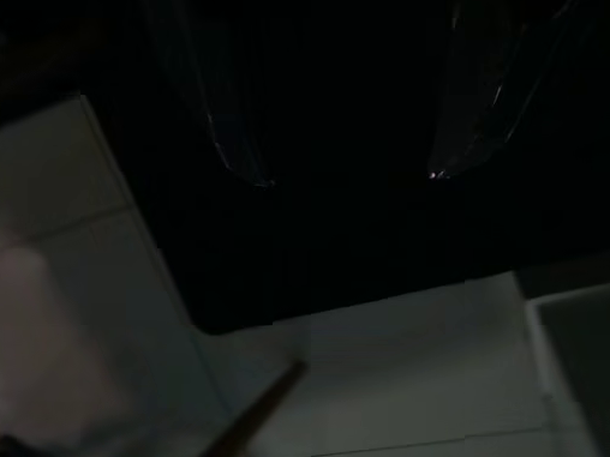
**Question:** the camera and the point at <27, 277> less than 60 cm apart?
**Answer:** No

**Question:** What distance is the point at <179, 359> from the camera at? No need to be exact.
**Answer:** Looks like 90 cm.

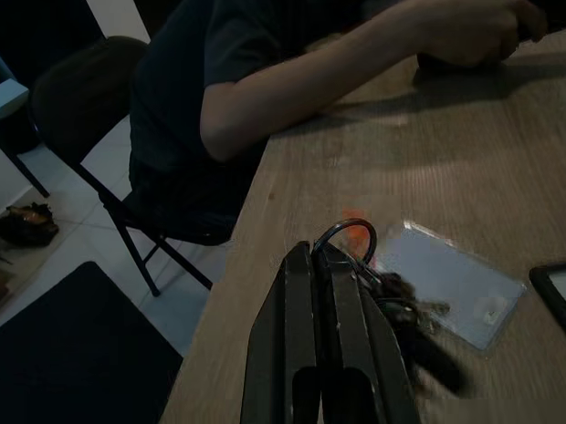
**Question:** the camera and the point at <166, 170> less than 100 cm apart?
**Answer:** Yes

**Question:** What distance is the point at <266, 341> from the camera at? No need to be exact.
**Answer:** Looks like 7 cm.

